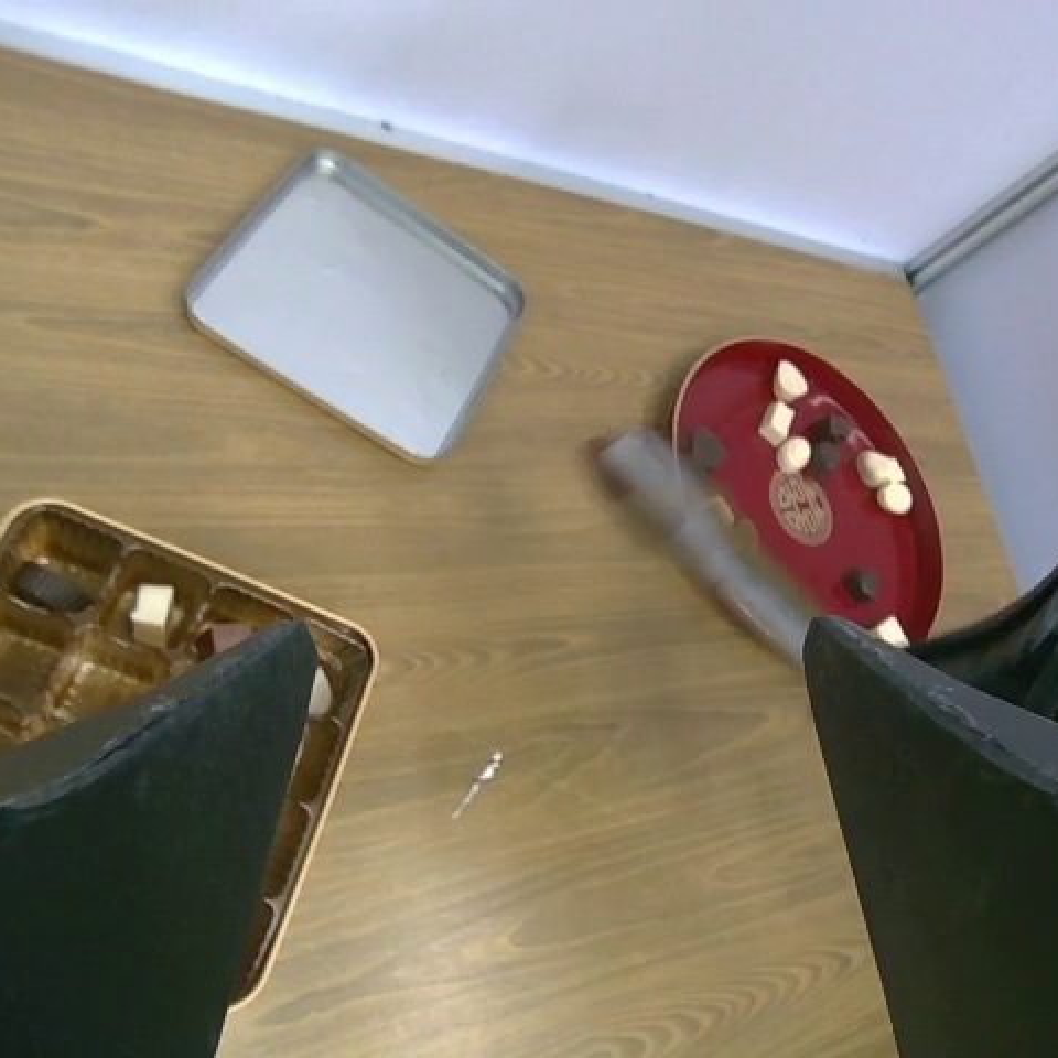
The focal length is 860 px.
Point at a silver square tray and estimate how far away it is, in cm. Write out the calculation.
Position in the image: (340, 287)
Opposite edges: (240, 223), (489, 378)
Size in the image = sqrt((489 - 240)^2 + (378 - 223)^2) = 293 px
Physical size: about 19.0 cm
Distance = focal length * physical size / size in the image = 860 * 19.0 / 293 = 55.8 cm
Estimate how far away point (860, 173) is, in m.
0.84
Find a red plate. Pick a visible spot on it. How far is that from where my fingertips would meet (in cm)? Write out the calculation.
Where the fingertips would meet: pixel (554, 638), depth: about 14.9 cm
Red plate: pixel (825, 527), depth: about 73.7 cm
Forward = object depth - fingertip depth = 73.7 - 14.9 = 58.8 cm
Right of the fingertips: about 22.5 cm
Down from the fingertips: about -2.4 cm
Distance = sqrt(forward^2 + right^2 + down^2) = sqrt(58.8^2 + 22.5^2 + (-2.4)^2) = 63.0 cm
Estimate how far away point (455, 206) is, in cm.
66.2
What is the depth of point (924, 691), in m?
0.10
